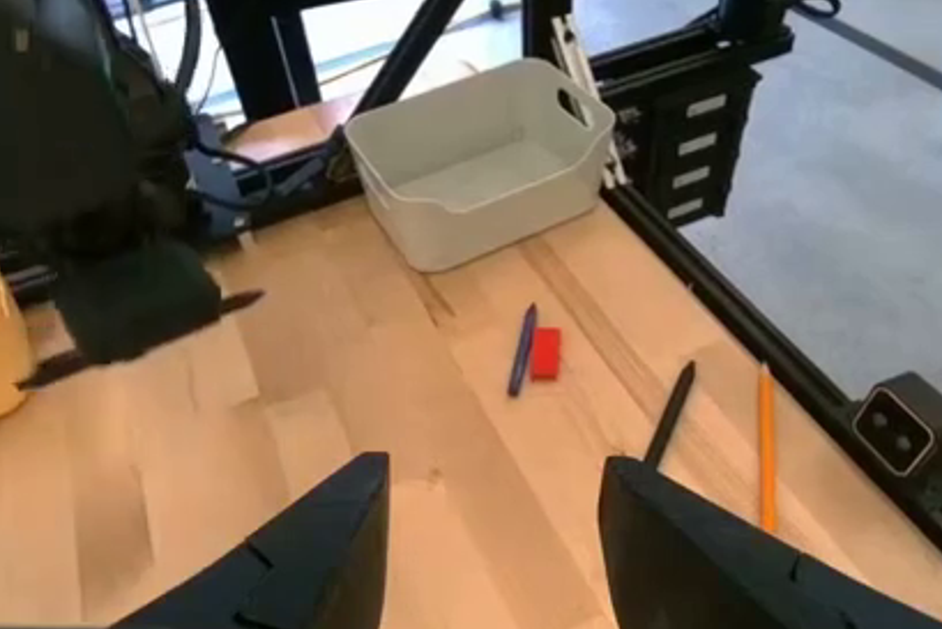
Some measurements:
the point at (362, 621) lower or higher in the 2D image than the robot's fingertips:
lower
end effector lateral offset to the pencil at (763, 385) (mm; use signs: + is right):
+214
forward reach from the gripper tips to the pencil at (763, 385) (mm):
372
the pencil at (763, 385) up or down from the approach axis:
down
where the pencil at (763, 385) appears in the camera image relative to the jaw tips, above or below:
above
